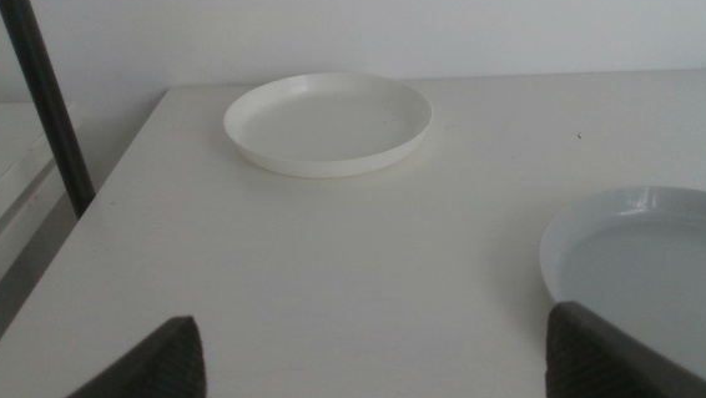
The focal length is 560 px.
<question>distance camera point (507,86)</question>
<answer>approx. 62.7 cm</answer>
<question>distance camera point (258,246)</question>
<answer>approx. 39.7 cm</answer>
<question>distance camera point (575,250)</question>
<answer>approx. 37.1 cm</answer>
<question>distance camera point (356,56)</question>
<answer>approx. 62.8 cm</answer>
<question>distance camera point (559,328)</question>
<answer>approx. 11.0 cm</answer>
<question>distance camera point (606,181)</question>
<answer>approx. 44.8 cm</answer>
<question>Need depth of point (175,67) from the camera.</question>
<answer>approx. 63.7 cm</answer>
